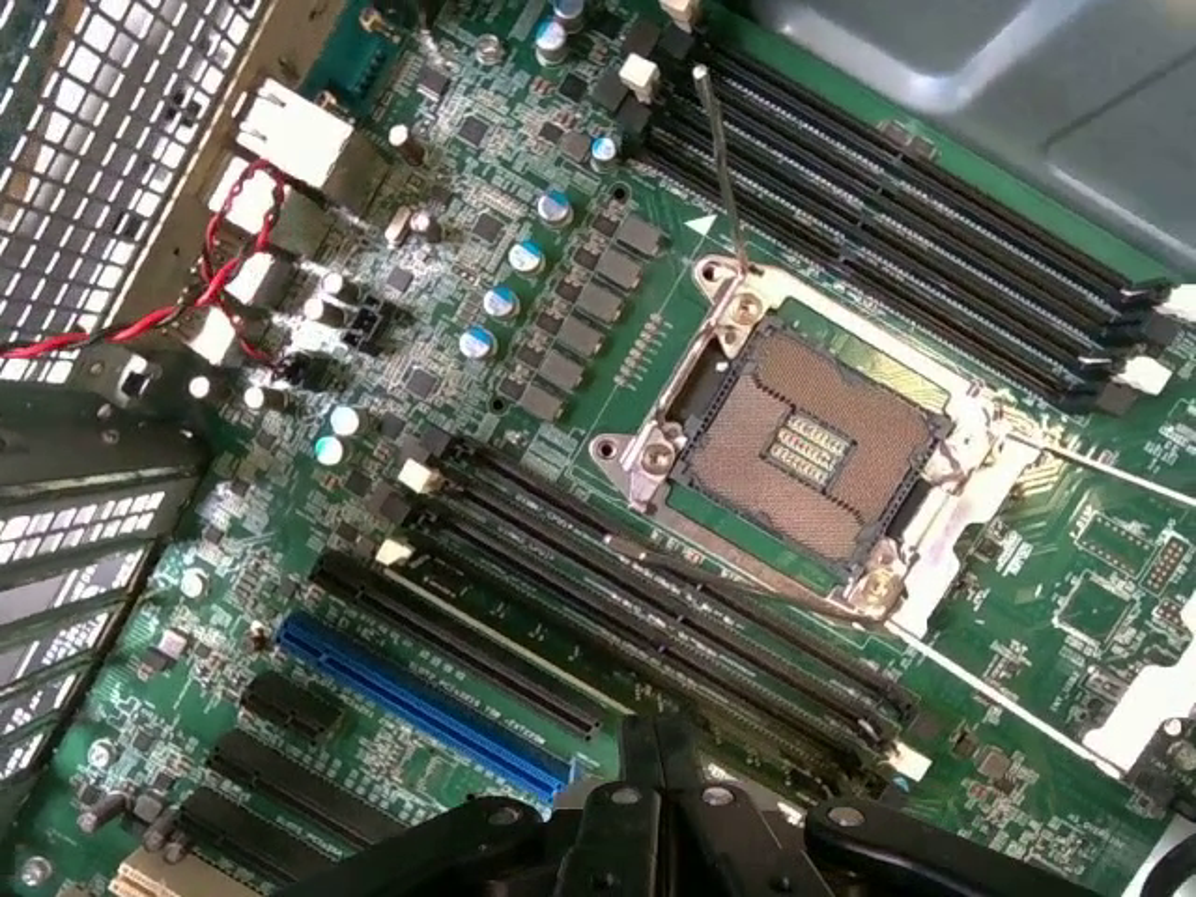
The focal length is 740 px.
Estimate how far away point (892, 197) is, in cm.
19.3
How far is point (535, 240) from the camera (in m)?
0.202
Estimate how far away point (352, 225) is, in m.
0.203
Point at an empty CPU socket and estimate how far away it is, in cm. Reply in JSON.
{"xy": [806, 451], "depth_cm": 20.2}
